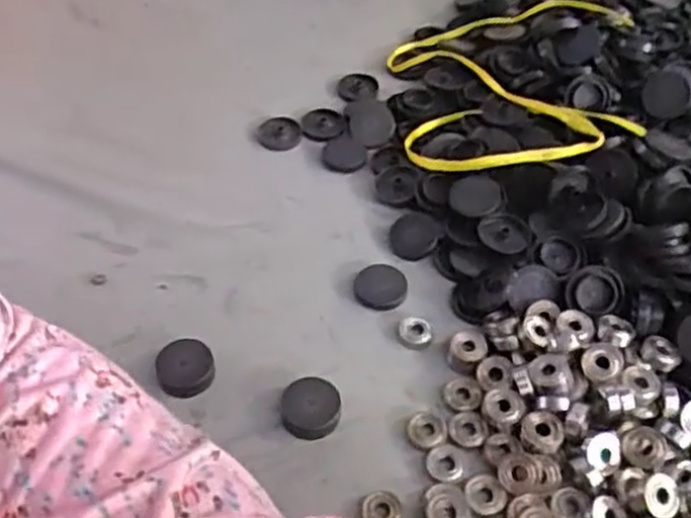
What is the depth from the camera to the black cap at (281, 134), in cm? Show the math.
Edge pixels: (254, 133), (302, 133)
Real size parallel to the image plane ~ 3.7 cm
Size in the image = 302 - 254 = 48 px
Focal length ~ 750 px
Depth = focal length * real size / size in the image = 750 * 3.7 / 48 = 57.8 cm
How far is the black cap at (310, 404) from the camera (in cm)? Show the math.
Edge pixels: (310, 376), (310, 441)
Real size parallel to the image plane ~ 3.6 cm
Size in the image = 441 - 376 = 65 px
Depth = focal length * real size / size in the image = 750 * 3.6 / 65 = 41.5 cm
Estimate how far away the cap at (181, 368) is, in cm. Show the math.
Edge pixels: (154, 368), (215, 368)
Real size parallel to the image plane ~ 3.6 cm
Size in the image = 215 - 154 = 61 px
Depth = focal length * real size / size in the image = 750 * 3.6 / 61 = 44.3 cm
